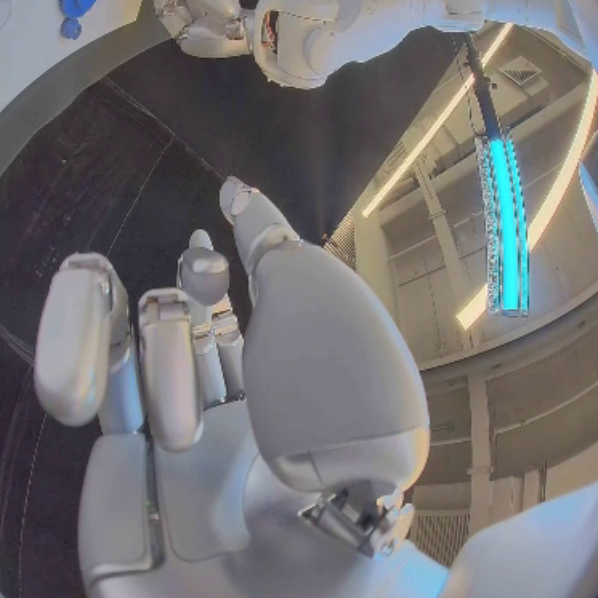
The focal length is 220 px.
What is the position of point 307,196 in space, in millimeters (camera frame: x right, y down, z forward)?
(52, -448, 1135)

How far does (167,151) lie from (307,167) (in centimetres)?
66.0

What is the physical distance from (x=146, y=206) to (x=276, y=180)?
2.048ft

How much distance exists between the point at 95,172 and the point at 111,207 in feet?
0.391

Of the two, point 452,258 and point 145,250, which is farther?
point 452,258

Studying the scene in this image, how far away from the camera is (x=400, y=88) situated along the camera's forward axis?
80.1cm

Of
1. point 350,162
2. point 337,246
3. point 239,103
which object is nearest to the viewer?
point 239,103

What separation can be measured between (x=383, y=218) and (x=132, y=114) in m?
3.070

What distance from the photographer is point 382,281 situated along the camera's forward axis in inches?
97.11

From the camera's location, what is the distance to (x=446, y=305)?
2.148m

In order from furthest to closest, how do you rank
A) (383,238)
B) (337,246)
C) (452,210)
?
(383,238) > (452,210) > (337,246)

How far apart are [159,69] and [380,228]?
9.777 feet

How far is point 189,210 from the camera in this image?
30.21 inches

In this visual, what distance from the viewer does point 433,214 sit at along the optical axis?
6.625 ft

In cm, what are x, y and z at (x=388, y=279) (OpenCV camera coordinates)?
(113.8, -17.4, 263.6)

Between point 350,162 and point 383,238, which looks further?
point 383,238

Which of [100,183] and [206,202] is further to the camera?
[206,202]

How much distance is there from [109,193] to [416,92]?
1.422 metres

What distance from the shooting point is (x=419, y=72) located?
755 millimetres

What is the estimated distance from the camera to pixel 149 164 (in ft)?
2.035

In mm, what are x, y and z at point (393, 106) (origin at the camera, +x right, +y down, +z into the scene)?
(506, -745, 864)

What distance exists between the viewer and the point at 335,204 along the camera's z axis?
124.1 centimetres

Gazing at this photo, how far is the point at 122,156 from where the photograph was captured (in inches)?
20.65
